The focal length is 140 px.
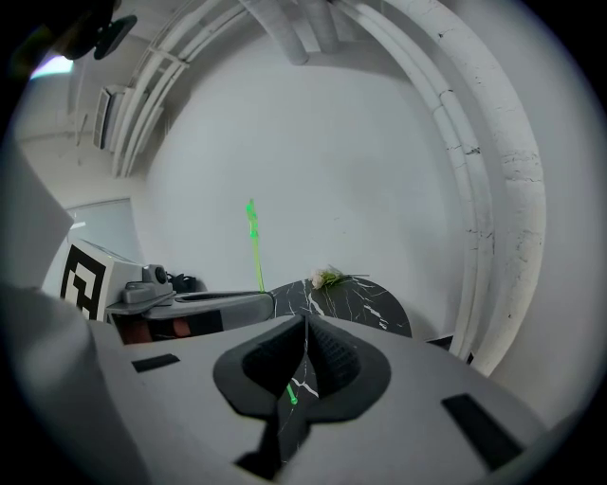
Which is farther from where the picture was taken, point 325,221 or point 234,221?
point 234,221

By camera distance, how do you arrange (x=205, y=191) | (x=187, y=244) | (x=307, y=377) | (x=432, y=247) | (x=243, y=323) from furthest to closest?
(x=187, y=244) > (x=205, y=191) > (x=432, y=247) > (x=307, y=377) > (x=243, y=323)

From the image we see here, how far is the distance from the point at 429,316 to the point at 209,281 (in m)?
1.880

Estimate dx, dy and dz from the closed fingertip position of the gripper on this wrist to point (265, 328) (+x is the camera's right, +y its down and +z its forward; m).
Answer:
(-0.019, 0.001, -0.024)

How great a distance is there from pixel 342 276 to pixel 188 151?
1722mm

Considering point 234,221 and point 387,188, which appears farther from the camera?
point 234,221

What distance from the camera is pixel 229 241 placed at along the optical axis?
1.045 meters

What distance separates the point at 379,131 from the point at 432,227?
1.765ft

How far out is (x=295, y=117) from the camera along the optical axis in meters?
0.658

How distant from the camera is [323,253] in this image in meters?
0.799

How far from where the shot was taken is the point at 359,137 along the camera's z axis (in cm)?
58.9

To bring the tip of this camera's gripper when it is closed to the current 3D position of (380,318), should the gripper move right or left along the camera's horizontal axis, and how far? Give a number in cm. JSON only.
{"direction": "right", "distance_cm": 22.9}

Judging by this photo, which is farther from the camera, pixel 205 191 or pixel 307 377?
pixel 205 191

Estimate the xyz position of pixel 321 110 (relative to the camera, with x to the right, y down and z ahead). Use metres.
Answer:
(0.085, -0.712, 0.604)

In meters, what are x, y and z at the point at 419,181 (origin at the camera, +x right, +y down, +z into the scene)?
(0.537, -0.296, 0.548)

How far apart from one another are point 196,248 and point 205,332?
5.113 ft

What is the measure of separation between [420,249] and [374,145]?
564 millimetres

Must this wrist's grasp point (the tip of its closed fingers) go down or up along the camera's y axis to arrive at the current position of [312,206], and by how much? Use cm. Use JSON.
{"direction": "up", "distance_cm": 25.6}

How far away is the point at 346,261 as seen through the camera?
30.08 inches

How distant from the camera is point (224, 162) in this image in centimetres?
89.1

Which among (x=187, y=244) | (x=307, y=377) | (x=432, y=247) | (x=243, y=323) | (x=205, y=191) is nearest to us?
(x=243, y=323)

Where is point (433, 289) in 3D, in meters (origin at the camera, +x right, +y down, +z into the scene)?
(0.708, 0.253, 0.626)

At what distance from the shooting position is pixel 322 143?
654mm

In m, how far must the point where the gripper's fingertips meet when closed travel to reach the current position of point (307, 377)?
0.310

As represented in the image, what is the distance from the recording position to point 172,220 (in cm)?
134.6

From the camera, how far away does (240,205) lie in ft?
3.037

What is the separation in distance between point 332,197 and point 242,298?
0.689 meters
